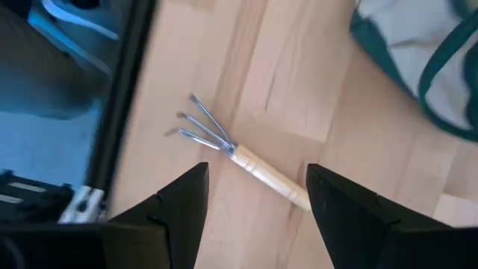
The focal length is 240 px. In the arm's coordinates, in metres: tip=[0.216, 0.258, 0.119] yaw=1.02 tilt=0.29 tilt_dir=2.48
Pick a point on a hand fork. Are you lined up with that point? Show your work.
Hand fork: at (239, 152)
Where the gripper would land: (244, 142)
Offset right in the image ≈ -0.005 m
Offset up in the image ≈ -0.009 m
Image right, in the arm's axes = (cos(yaw), sin(yaw)) = (cos(1.02), sin(1.02)) = (0.523, 0.852)
Image up, in the arm's axes = (-sin(yaw), cos(yaw)) = (-0.852, 0.523)
Move = offset right * image right + offset up * image up = -0.005 * (0.523, 0.852) + (-0.009) * (-0.852, 0.523) = (0.005, -0.009) m
New position = tip + move = (0.216, 0.258) + (0.005, -0.009) = (0.221, 0.249) m
Distance to move = sqrt(0.005^2 + (-0.009)^2) = 0.010 m
Lined up (within 0.02 m)? 0.010 < 0.02, so yes
